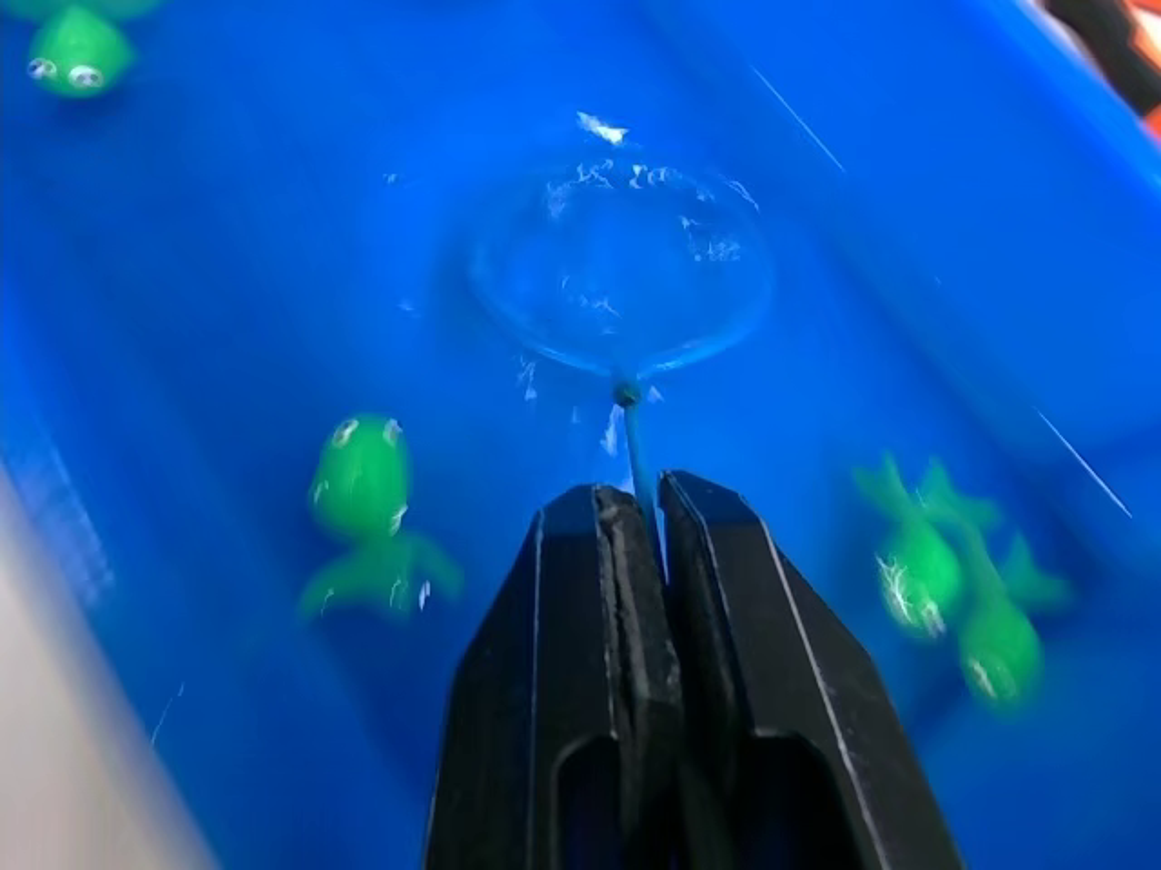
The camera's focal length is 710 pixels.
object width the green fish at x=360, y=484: 1.7 centimeters
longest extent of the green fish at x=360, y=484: 2.4 centimeters
